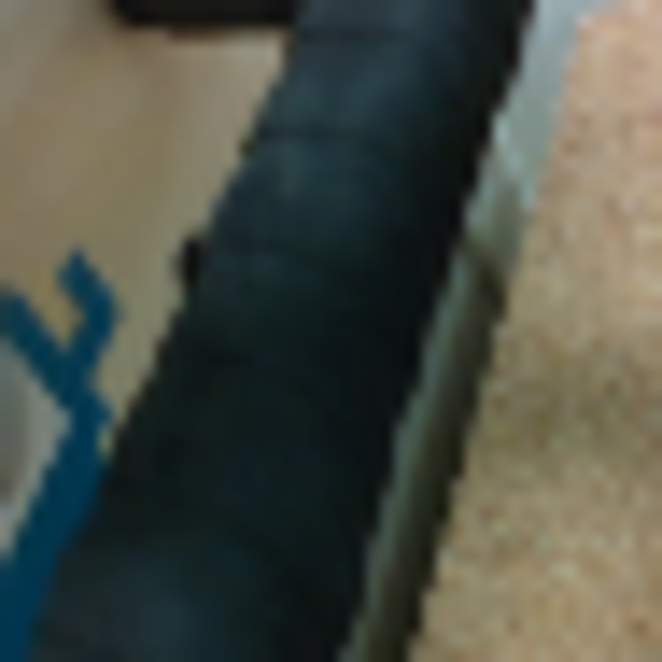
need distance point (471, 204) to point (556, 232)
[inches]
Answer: Approximately 8 in.
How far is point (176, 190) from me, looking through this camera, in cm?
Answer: Looks like 28 cm.
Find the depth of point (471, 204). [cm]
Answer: 20 cm.
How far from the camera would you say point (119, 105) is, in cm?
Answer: Roughly 26 cm from the viewpoint.
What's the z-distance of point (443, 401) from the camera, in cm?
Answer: Depth: 38 cm.
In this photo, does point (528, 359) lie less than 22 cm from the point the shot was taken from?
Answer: No
